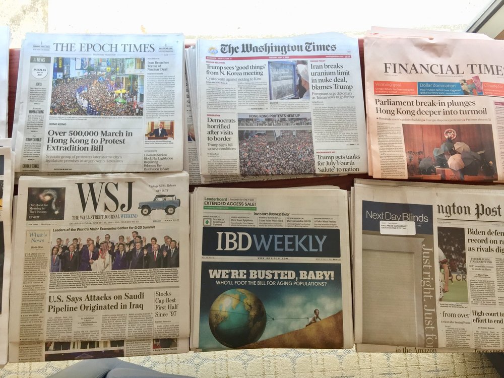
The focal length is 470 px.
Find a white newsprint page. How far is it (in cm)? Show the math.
Position in the image: (101, 266)
Endpoints: (46, 360), (155, 174)
Size in pixels = sqrt((155 - 46)**2 + (360 - 174)**2) = 216 px
Actual size ~ 35.0 cm
Distance from the camera = focal length * actual size / size in pixels = 470 * 35.0 / 216 = 76.2 cm
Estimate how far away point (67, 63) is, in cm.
81.4
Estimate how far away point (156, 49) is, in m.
0.831
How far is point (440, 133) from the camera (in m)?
0.803
